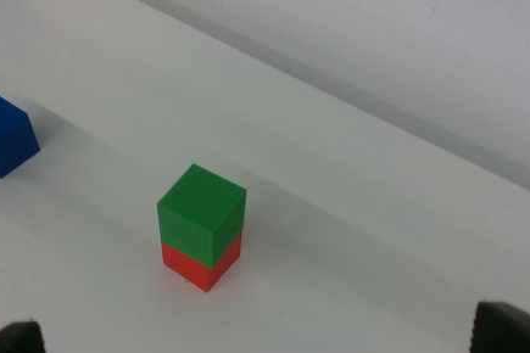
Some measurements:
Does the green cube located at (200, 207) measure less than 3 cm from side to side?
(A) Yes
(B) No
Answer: B
